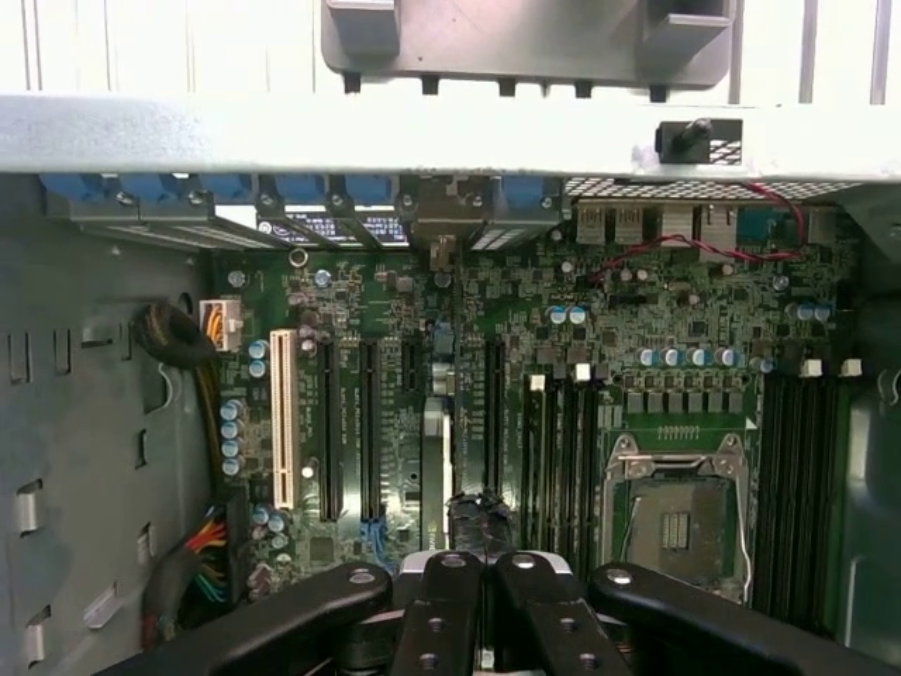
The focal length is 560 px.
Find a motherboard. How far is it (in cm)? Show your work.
Pixel: (580, 386)
Endpoints: (223, 400), (764, 403)
Span in pixels = sqrt((764 - 223)^2 + (403 - 400)^2) = 541 px
Physical span ≈ 27.2 cm
Depth = focal length * physical span / span in pixels = 560 * 27.2 / 541 = 28.2 cm
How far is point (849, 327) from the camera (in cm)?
27.9
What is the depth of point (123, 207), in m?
0.159
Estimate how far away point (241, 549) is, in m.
0.264
